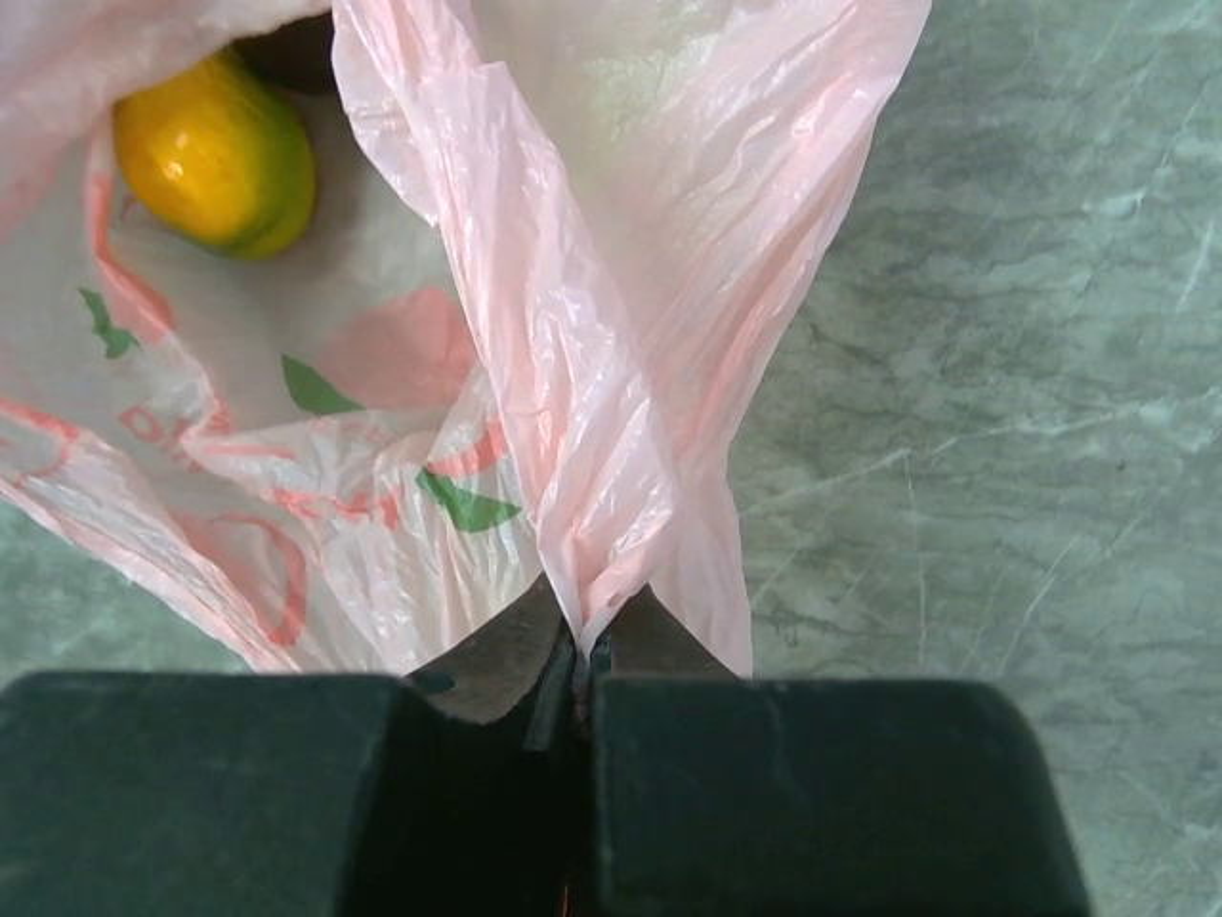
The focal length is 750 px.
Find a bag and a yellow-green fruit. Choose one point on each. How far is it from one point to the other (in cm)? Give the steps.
Bag: at (594, 383), depth ≈ 12.6 cm
Yellow-green fruit: at (216, 157), depth ≈ 26.0 cm
Gap in the image plane ≈ 16.5 cm
Depth gap = 26.0 − 12.6 = 13.4 cm
Straight-line distance = √(gap in the image plane² + depth gap²) = √(16.5² + 13.4²) = 21.3 cm
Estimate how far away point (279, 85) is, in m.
0.29
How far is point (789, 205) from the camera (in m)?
0.17
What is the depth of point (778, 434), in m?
0.26
